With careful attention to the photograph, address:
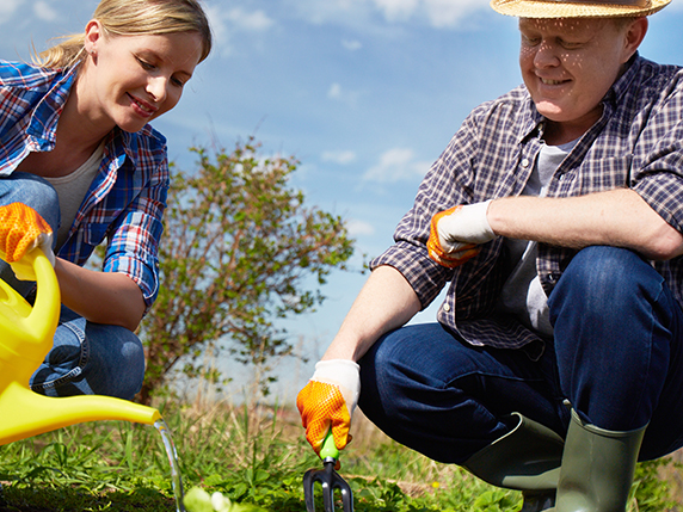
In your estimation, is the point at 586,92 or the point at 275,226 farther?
the point at 275,226

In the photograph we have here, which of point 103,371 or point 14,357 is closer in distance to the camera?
point 14,357

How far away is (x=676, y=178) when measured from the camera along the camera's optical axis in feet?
5.56

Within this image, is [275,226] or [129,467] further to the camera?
[275,226]

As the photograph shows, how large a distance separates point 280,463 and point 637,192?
1.65 meters

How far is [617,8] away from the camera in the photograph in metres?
1.76

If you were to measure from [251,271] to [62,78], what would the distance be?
8.19ft

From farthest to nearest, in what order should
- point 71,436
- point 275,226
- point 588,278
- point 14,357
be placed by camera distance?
point 275,226 → point 71,436 → point 588,278 → point 14,357

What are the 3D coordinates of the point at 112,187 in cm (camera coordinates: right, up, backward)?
(-63, 19, -210)

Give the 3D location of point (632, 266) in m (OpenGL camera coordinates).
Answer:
(0.61, -0.02, -1.63)

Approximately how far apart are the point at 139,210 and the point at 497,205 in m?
0.97

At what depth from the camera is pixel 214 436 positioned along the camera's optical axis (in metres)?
3.09

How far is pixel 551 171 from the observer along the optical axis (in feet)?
6.52

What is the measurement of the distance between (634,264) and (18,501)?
1560mm

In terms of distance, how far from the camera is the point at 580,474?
1630mm

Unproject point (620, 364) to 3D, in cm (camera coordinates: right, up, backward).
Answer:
(57, -22, -159)

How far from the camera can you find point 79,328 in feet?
6.03

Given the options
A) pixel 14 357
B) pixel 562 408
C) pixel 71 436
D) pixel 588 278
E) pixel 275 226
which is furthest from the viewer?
pixel 275 226

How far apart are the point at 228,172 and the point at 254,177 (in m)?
0.17

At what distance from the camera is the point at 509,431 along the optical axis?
1.97 m

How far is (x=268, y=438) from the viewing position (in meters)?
3.27

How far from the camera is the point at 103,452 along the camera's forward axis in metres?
2.86

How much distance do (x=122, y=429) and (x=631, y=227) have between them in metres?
2.23
